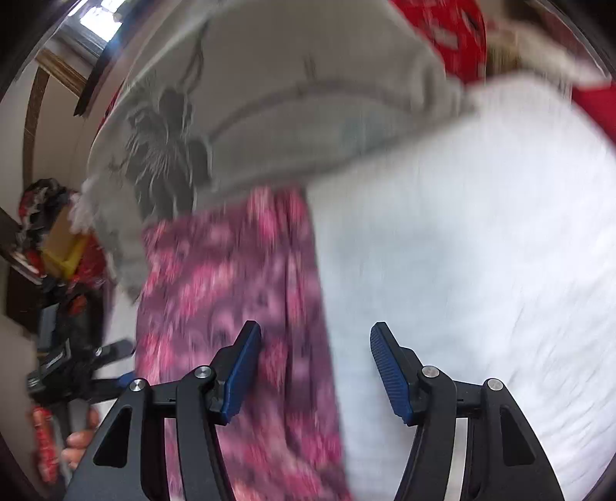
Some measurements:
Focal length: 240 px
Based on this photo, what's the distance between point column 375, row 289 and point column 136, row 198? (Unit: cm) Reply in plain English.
The distance of point column 375, row 289 from point column 136, row 198 is about 32.1 cm.

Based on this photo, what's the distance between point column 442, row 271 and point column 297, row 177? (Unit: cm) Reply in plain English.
The distance of point column 442, row 271 from point column 297, row 177 is about 16.1 cm.

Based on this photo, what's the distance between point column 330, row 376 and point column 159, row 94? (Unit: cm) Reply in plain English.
The distance of point column 330, row 376 from point column 159, row 94 is about 29.9 cm.

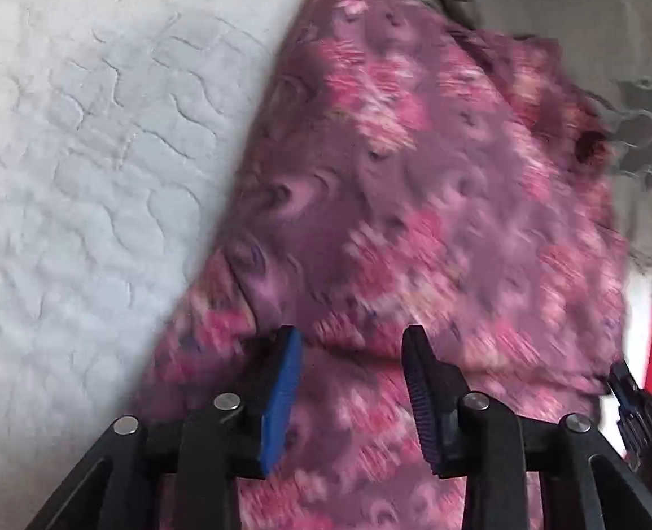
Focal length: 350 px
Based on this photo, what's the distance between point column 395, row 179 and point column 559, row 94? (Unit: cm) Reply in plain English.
The distance of point column 395, row 179 from point column 559, row 94 is about 17.9 cm.

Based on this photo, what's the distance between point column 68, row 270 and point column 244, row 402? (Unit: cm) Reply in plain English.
The distance of point column 68, row 270 from point column 244, row 402 is about 7.5 cm.

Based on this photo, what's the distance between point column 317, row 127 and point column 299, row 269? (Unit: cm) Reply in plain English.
The distance of point column 317, row 127 from point column 299, row 269 is about 5.4 cm.

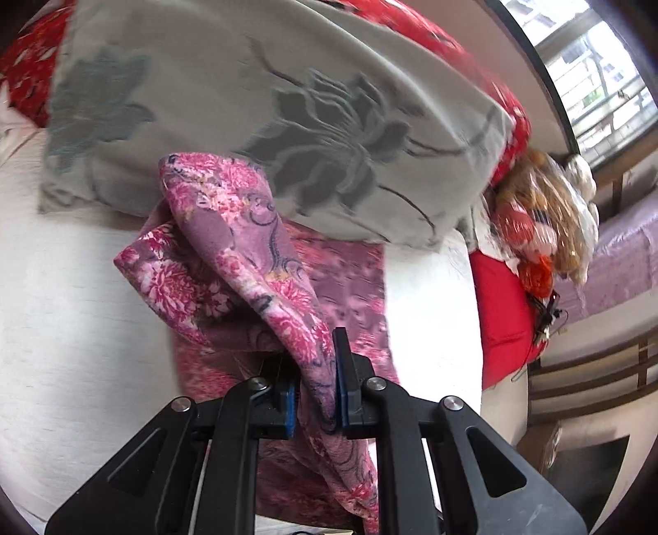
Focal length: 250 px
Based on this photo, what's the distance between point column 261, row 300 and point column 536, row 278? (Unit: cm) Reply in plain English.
The distance of point column 261, row 300 from point column 536, row 278 is about 98.9 cm.

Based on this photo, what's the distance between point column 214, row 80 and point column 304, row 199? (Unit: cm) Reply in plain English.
The distance of point column 214, row 80 from point column 304, row 199 is about 16.0 cm.

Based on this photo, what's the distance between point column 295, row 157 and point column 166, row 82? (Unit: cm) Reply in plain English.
The distance of point column 295, row 157 from point column 166, row 82 is about 14.8 cm.

